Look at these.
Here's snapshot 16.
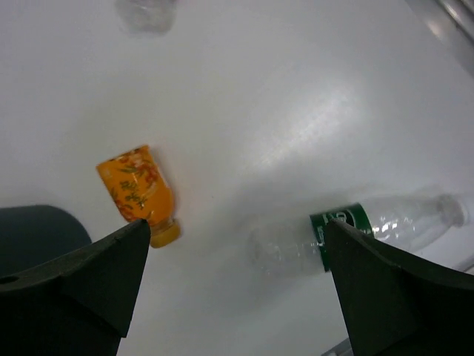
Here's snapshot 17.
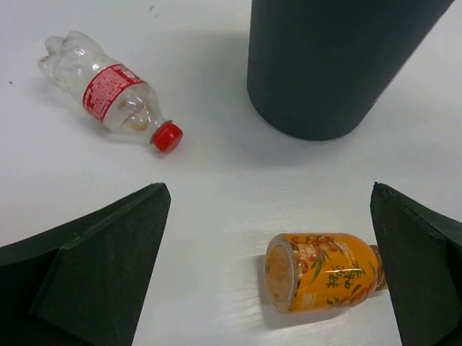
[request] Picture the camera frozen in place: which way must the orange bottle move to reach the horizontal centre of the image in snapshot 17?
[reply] left
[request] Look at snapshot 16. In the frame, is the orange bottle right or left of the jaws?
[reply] left
